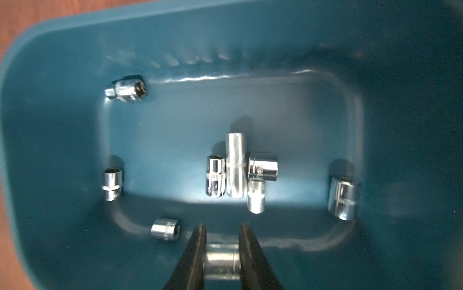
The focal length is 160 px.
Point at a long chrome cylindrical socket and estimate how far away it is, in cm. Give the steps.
Pixel: (235, 140)
Edges: (235, 132), (237, 198)
Size in the image = √((237 - 235)² + (198 - 132)²) = 66 px
Real size ≈ 4.8 cm
Distance from the camera = focal length · real size / size in the image = 160 · 4.8 / 66 = 11.6 cm
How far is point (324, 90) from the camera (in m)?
0.121
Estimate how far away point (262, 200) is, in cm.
12.9
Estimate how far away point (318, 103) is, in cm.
12.3
